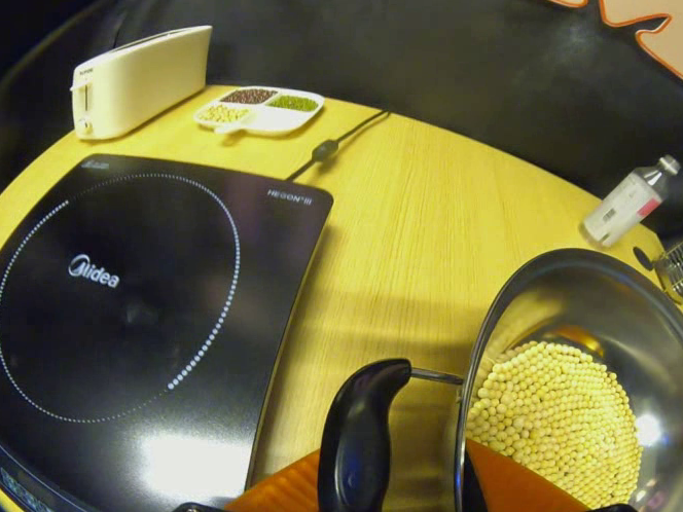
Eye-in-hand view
[request] What's the z-distance of the black induction cooktop at pixel x=138, y=341 from the camera?
[reply] 0.155 meters or so.
[request] What's the z-distance of the steel pot at pixel x=652, y=341 from the camera?
[reply] 0.160 meters or so.
[request] What's the z-distance of the table at pixel x=416, y=229 from the camera?
[reply] 0.319 meters or so.
[request] What's the z-distance of the surface at x=399, y=341 from the camera?
[reply] 0.234 meters or so.
[request] What's the z-distance of the surface at x=329, y=365 from the camera?
[reply] 0.214 meters or so.
